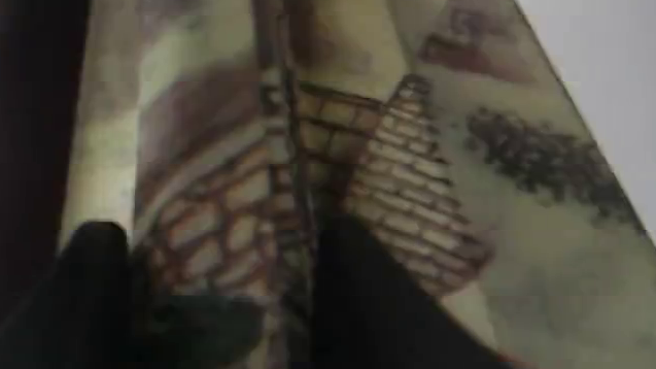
Question: Guess how far the point at (18,111) is from the lens. Tell me briefly.
Answer: About 13.0cm from the camera.

Question: How far from the camera would you say the folding fan located at (340,62) is? Tell me briefly.
Answer: 13.1cm.

Question: Estimate depth: the point at (221,172). Tell me briefly.
Answer: 10.8cm.

Question: Estimate depth: the point at (457,99). Tell me briefly.
Answer: Approximately 13.1cm.

